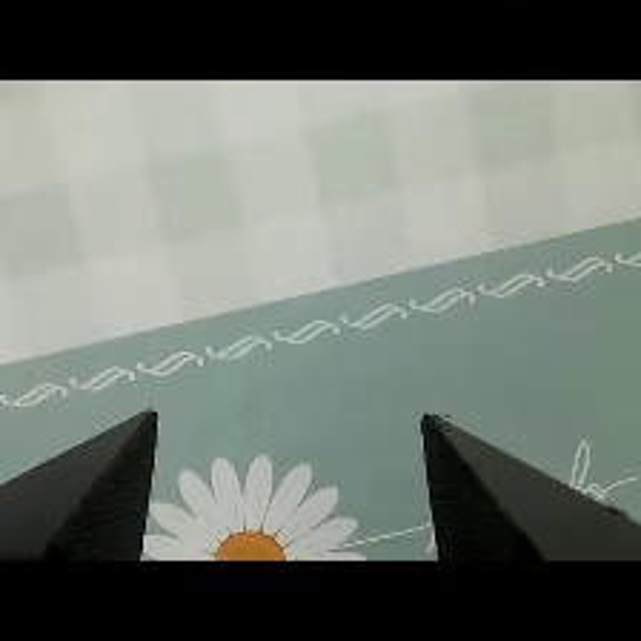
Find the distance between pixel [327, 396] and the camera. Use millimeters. The depth is 349 mm.
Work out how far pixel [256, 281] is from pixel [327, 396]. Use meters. approx 0.068 m
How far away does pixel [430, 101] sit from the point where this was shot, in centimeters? Its depth is about 32.6 cm.
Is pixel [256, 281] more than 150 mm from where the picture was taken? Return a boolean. True
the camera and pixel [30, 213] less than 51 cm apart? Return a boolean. True
